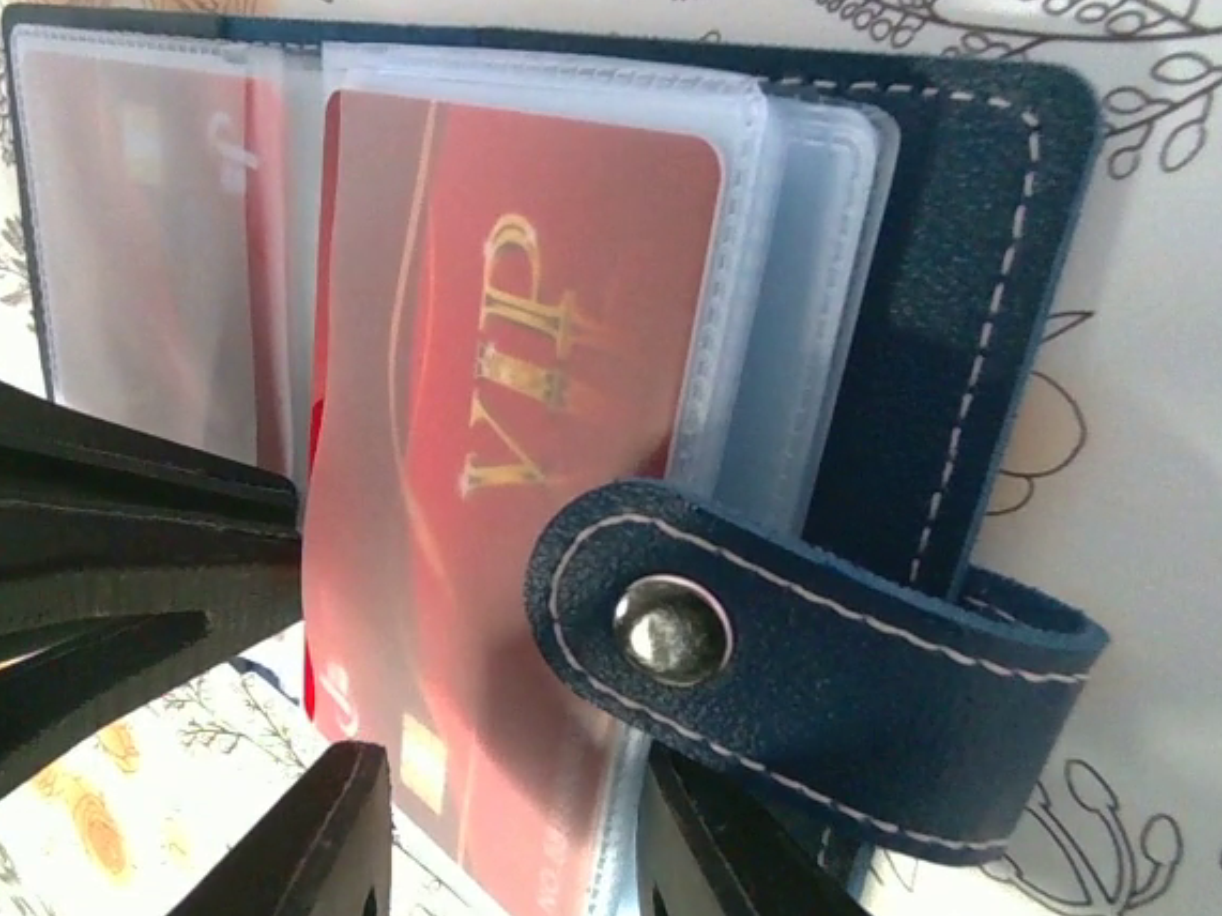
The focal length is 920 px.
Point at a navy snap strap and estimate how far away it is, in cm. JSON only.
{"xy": [884, 700], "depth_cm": 6.8}
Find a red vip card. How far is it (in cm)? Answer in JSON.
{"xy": [518, 223], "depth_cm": 8.5}
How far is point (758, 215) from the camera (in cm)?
7.2
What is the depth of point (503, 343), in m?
0.089
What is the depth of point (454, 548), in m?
0.100
